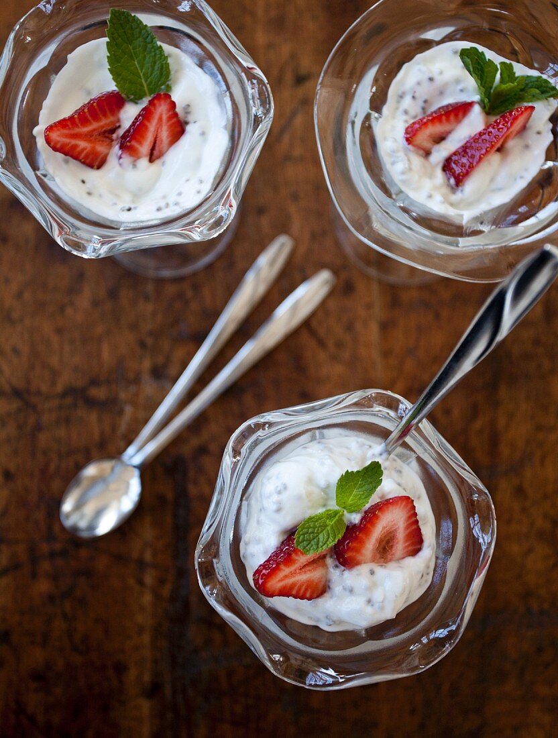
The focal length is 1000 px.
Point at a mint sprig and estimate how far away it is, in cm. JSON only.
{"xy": [335, 517], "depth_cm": 34.6}
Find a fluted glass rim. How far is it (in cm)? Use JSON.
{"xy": [255, 624], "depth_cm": 36.2}
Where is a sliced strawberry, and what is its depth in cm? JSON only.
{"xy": [485, 143], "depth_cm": 37.5}
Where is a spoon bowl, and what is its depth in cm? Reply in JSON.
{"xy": [100, 497], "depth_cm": 40.9}
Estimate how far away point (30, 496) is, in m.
0.415
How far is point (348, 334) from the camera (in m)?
0.420
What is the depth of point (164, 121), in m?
0.371
